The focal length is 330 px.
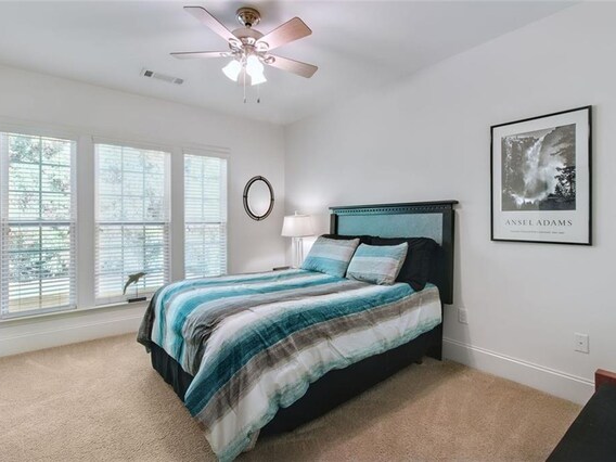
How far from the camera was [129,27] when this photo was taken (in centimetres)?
249

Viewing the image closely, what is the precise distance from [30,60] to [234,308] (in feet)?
9.99

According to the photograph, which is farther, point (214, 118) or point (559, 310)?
point (214, 118)

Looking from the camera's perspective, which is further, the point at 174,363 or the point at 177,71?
the point at 177,71

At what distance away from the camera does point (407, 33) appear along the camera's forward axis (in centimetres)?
252

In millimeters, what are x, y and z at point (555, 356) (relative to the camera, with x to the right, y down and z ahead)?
(1784, 901, 2317)

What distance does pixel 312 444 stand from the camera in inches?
71.1

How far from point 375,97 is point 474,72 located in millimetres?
1101

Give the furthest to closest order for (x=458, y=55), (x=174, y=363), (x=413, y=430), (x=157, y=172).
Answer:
(x=157, y=172), (x=458, y=55), (x=174, y=363), (x=413, y=430)

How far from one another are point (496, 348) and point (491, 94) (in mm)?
2074

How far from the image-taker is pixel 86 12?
7.59ft

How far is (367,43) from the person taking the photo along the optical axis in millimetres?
2671

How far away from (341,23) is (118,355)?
3432 millimetres

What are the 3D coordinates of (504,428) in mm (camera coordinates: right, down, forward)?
(1179, 1184, 1932)

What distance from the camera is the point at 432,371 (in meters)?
2.69

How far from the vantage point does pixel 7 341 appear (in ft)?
10.1

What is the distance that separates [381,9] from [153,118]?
9.32ft

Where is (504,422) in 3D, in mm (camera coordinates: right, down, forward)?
(1216, 1182, 1993)

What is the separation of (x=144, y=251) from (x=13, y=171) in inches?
54.3

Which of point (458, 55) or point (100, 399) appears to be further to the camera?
point (458, 55)

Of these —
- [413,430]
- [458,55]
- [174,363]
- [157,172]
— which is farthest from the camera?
[157,172]

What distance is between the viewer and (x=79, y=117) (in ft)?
11.2

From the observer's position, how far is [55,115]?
331cm
